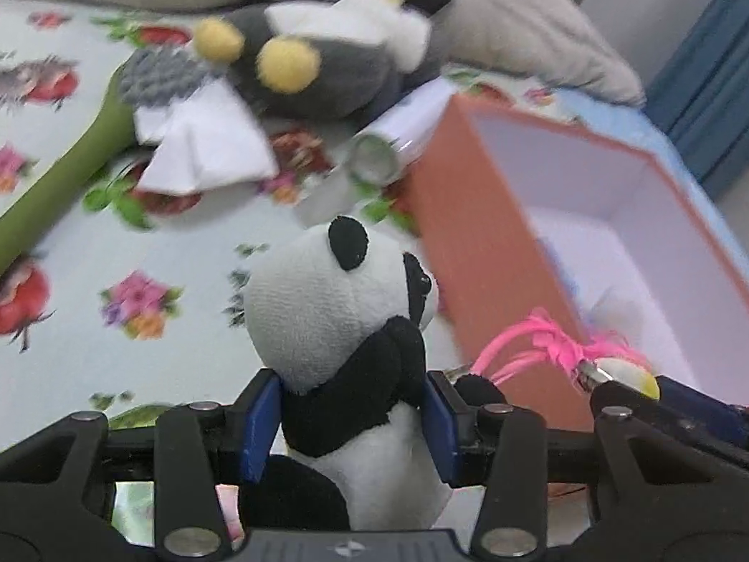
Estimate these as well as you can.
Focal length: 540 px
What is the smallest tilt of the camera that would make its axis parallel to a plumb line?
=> 45°
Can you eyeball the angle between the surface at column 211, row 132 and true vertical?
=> 80°
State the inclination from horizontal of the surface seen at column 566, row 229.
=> 3°
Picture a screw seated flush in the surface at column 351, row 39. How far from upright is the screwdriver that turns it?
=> 11°
